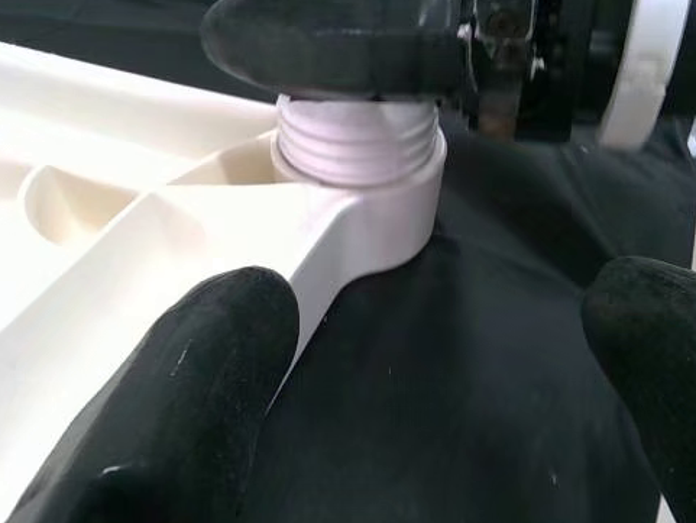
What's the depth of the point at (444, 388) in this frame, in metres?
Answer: Somewhere near 0.16 metres.
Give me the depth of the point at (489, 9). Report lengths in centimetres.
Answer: It's 11 centimetres away.
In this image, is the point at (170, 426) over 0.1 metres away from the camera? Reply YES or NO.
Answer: NO
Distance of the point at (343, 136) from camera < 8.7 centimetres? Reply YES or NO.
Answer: NO
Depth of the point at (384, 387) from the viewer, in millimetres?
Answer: Its depth is about 167 millimetres.
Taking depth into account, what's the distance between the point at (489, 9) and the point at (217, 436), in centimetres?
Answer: Approximately 9 centimetres.
